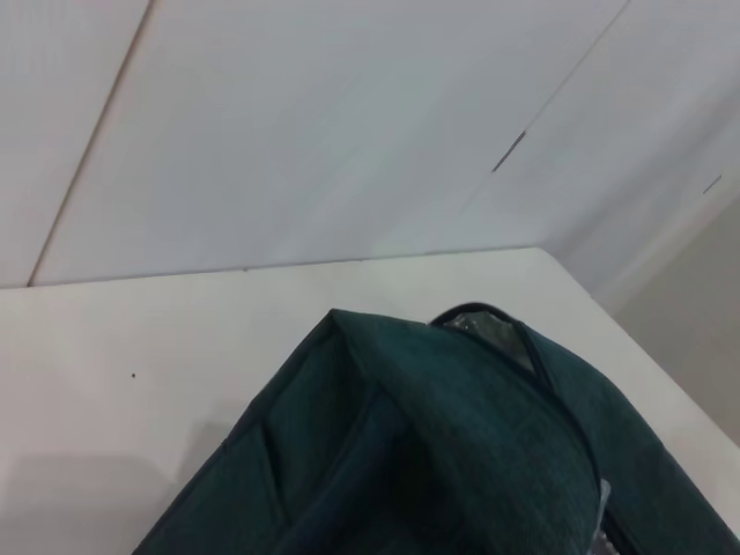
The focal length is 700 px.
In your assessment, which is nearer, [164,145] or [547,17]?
[164,145]

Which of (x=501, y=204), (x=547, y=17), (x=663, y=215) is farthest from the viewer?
(x=663, y=215)

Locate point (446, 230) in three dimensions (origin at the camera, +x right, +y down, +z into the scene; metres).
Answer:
(0.079, -0.047, 0.664)

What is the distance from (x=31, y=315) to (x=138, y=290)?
0.224 feet

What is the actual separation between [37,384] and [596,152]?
0.59 metres

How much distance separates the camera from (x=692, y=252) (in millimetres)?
1560

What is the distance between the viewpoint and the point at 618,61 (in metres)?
0.60

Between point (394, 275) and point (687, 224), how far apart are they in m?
0.96

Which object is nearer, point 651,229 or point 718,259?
point 651,229

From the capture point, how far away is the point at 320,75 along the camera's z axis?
0.39 meters

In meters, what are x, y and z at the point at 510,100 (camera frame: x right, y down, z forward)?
(0.112, -0.137, 0.537)

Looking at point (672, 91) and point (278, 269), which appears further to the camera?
point (672, 91)

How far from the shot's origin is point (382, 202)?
543mm

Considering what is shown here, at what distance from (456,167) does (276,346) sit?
21.8 cm

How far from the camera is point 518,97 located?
543 millimetres

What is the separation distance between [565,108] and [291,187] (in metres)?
0.28

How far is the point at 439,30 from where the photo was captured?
419 millimetres

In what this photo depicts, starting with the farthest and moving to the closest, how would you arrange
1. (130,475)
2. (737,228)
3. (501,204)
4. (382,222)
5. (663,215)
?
1. (737,228)
2. (663,215)
3. (501,204)
4. (382,222)
5. (130,475)

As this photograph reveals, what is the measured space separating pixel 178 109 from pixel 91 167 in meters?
0.05

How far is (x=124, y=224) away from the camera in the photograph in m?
0.39

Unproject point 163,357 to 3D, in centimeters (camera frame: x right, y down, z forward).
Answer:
(-11.2, 4.4, 39.9)

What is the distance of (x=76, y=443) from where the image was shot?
0.33m

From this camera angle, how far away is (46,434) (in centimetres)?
32.6
